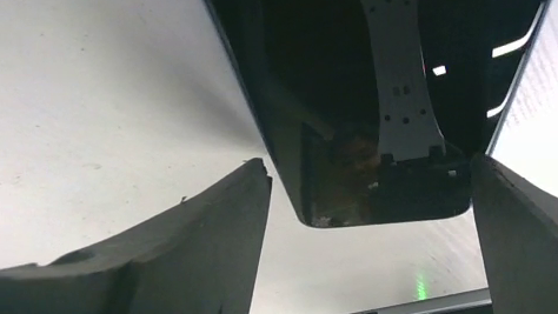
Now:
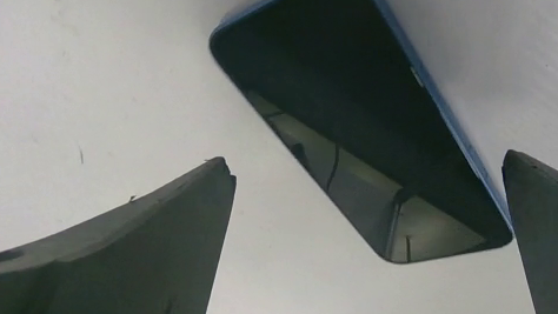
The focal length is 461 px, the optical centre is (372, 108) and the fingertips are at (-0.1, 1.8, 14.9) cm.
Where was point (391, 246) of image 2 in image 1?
[313, 211]
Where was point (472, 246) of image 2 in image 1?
[404, 216]
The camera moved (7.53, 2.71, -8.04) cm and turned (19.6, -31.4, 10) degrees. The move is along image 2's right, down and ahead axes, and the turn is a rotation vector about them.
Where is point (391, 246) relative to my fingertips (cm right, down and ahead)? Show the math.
In image 1: (313, 211)
Lens distortion: small
Corrected for the turn = (313, 211) rotated by (-19.6, 31.4, -10) degrees = (635, 410)
Disparity in x = 635 − 391 = 244 px
Pixels from centre = 635 − 372 = 263 px
Depth = (focal length × move right − pixels from centre × move ahead) ÷ disparity = (461 × 7.53 − 263 × (-8.04)) ÷ 244 = (3471.33 − (-2114.52)) ÷ 244 = 5585.85 ÷ 244 = 22.9 cm
Right of the camera = (x − centre x) × depth ÷ focal length = (391 − 372) × 22.9 ÷ 461 = 0.9 cm
Down from the camera = (y − centre y) × depth ÷ focal length = (246 − 108) × 22.9 ÷ 461 = 6.9 cm
From the fingertips = (right, down, depth) − fingertips = (0.9, 6.9, 22.9) − (-0.1, 1.8, 14.9) = (1.0, 5.1, 8.0) cm
Is that point where the fingertips would close? no
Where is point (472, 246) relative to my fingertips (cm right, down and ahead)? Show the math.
In image 1: (404, 216)
Lens distortion: small
Corrected for the turn = (404, 216) rotated by (-19.6, 31.4, -10) degrees = (786, 427)
Disparity in x = 786 − 472 = 314 px
Pixels from centre = 786 − 372 = 414 px
Depth = (focal length × move right − pixels from centre × move ahead) ÷ disparity = (461 × 7.53 − 414 × (-8.04)) ÷ 314 = (3471.33 − (-3328.56)) ÷ 314 = 6799.89 ÷ 314 = 21.7 cm
Right of the camera = (x − centre x) × depth ÷ focal length = (472 − 372) × 21.7 ÷ 461 = 4.7 cm
Down from the camera = (y − centre y) × depth ÷ focal length = (246 − 108) × 21.7 ÷ 461 = 6.5 cm
From the fingertips = (right, down, depth) − fingertips = (4.7, 6.5, 21.7) − (-0.1, 1.8, 14.9) = (4.8, 4.7, 6.8) cm
Is that point where the fingertips would close? no
